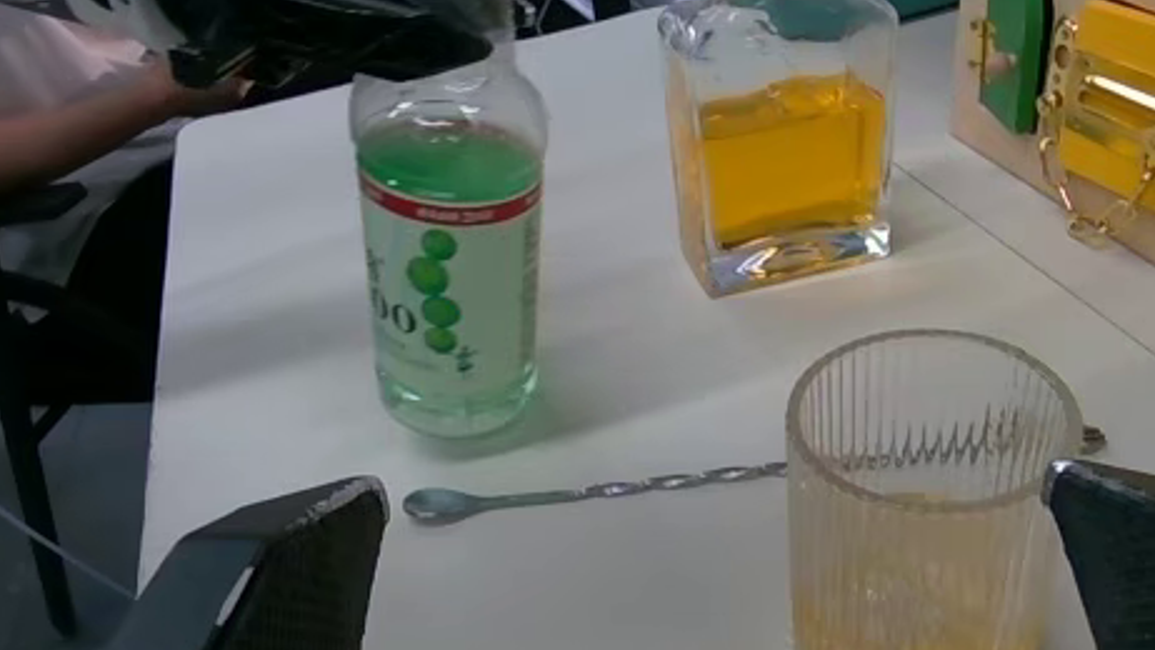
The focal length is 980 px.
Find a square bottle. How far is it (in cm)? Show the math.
Location: (791, 156)
Edge pixels: (668, 120), (890, 100)
Span in the image = sqrt((890 - 668)^2 + (120 - 100)^2) = 223 px
Real span: about 9.5 cm
Distance from the camera = focal length * real span / span in the image = 980 * 9.5 / 223 = 41.7 cm
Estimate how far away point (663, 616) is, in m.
0.312
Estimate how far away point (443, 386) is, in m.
0.367
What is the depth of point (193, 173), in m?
0.637
